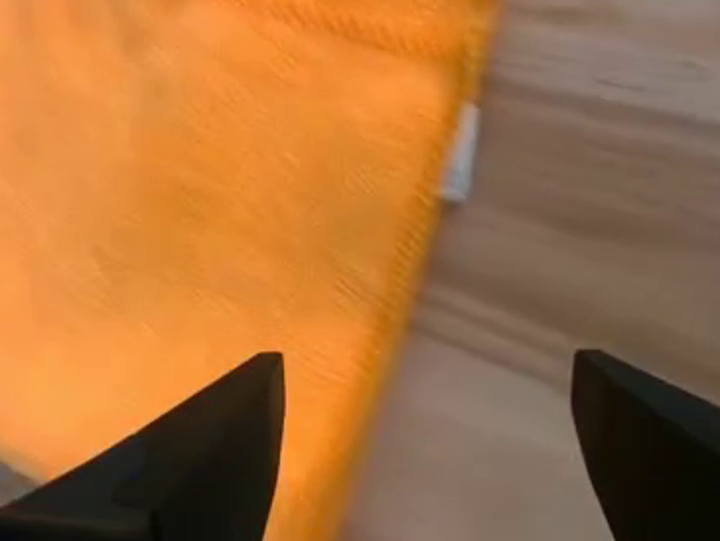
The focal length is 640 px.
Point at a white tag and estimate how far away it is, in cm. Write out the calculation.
Pixel: (456, 180)
Edge pixels: (454, 202), (467, 104)
Apparent span = sqrt((467 - 454)^2 + (202 - 104)^2) = 99 px
Actual span ≈ 2.2 cm
Distance = focal length * actual span / apparent span = 640 * 2.2 / 99 = 14.2 cm
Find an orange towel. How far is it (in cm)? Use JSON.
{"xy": [93, 117], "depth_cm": 17.4}
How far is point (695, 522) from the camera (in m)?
0.072
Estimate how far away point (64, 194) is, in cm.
17.9
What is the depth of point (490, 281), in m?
0.145
